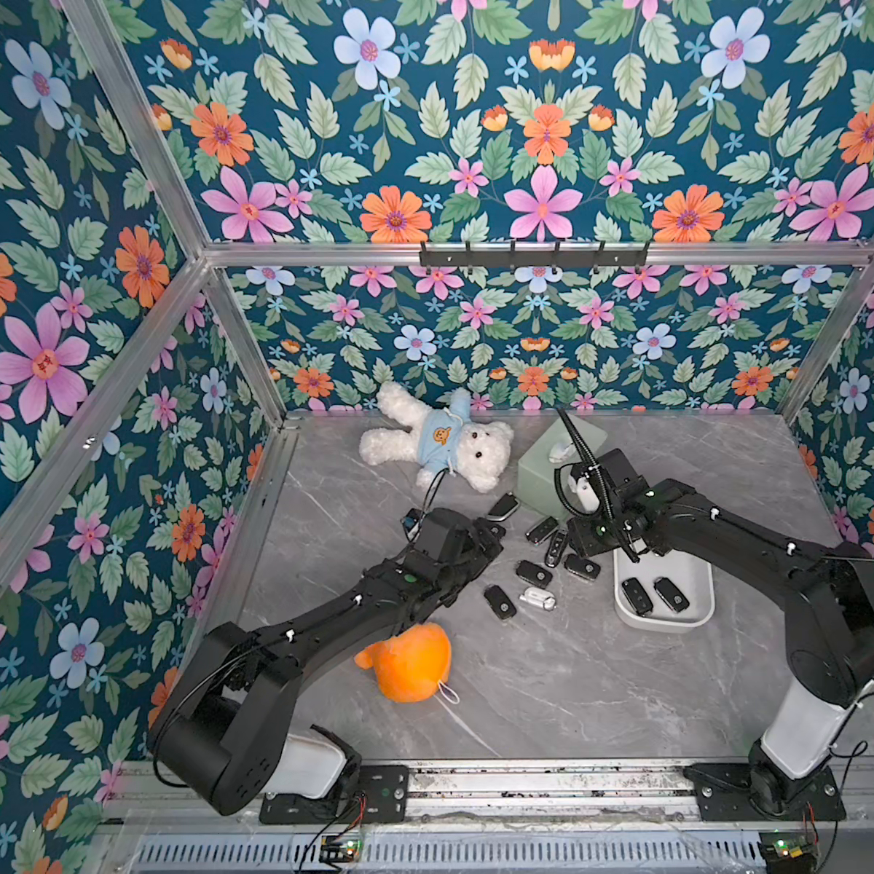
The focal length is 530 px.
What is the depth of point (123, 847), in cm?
72.0
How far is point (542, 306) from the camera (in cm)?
105.2
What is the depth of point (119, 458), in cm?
78.5
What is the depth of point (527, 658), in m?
0.88
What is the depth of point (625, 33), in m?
0.71
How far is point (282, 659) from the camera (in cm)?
46.2
